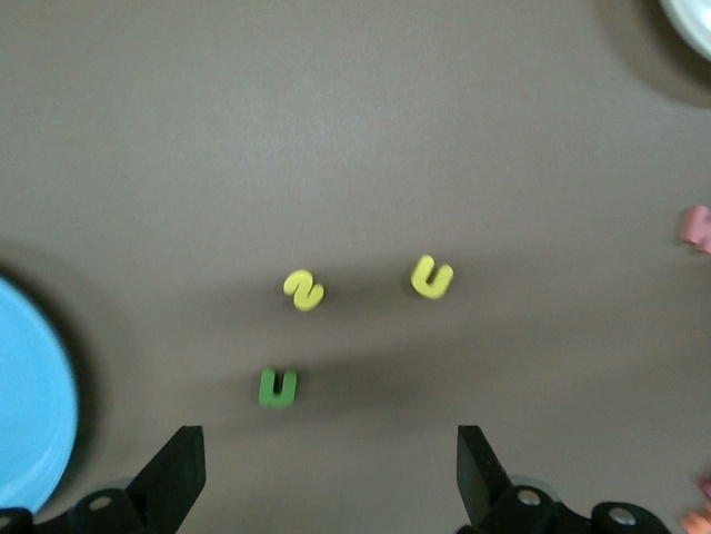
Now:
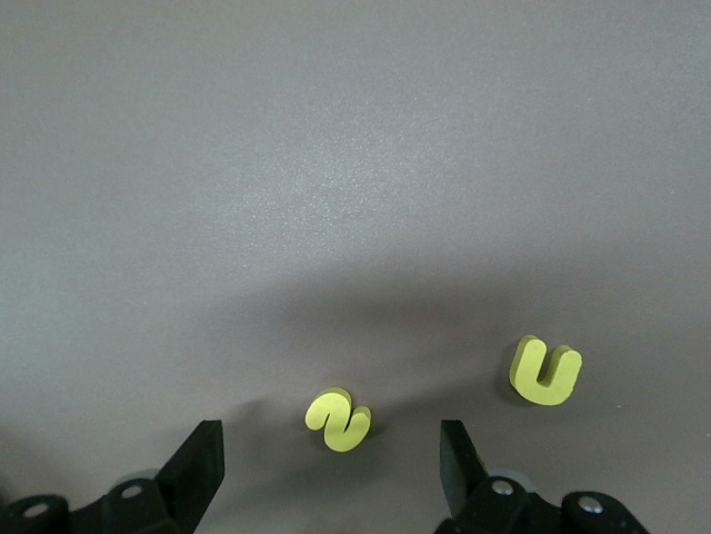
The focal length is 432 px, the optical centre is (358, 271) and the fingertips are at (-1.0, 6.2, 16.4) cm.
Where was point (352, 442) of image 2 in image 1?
[312, 304]
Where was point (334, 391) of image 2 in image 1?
[304, 270]
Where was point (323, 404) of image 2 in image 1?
[295, 276]
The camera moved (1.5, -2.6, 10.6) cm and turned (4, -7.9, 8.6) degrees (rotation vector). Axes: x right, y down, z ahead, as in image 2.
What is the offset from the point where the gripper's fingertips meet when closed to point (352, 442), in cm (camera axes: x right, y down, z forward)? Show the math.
In image 1: (312, 304)
Lens distortion: small
Corrected for the turn = (312, 304) rotated by (-4, 7.9, -8.6) degrees = (379, 336)
Shift in y = 336 − 442 = -106 px
Pixels from centre = 336 − 271 = 65 px
Depth = (focal length × move down − pixels from centre × move ahead) / shift = (432 × (-2.6) − 65 × 10.6) / (-106) = (-1123.2 − 689) / (-106) = -1812.2 / (-106) = 17.1 cm
Right of the camera = (x − centre x) × depth / focal length = (352 − 358) × 17.1 / 432 = -0.2 cm
Down from the camera = (y − centre y) × depth / focal length = (442 − 271) × 17.1 / 432 = 6.8 cm
Offset = (right, down, depth) − fingertips = (-0.2, 6.8, 17.1) − (-1.0, 6.2, 16.4) = (0.8, 0.6, 0.7) cm
Would closing now pinch that exact spot? maybe
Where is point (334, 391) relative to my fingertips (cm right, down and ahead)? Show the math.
In image 1: (304, 270)
Lens distortion: small
Corrected for the turn = (304, 270) rotated by (-4, 7.9, -8.6) degrees = (366, 304)
Shift in y = 304 − 391 = -87 px
Pixels from centre = 304 − 271 = 33 px
Depth = (focal length × move down − pixels from centre × move ahead) / shift = (432 × (-2.6) − 33 × 10.6) / (-87) = (-1123.2 − 349.8) / (-87) = -1473 / (-87) = 16.9 cm
Right of the camera = (x − centre x) × depth / focal length = (334 − 358) × 16.9 / 432 = -0.9 cm
Down from the camera = (y − centre y) × depth / focal length = (391 − 271) × 16.9 / 432 = 4.7 cm
Offset = (right, down, depth) − fingertips = (-0.9, 4.7, 16.9) − (-1.0, 6.2, 16.4) = (0.1, -1.5, 0.5) cm
Would closing now pinch that exact spot? maybe
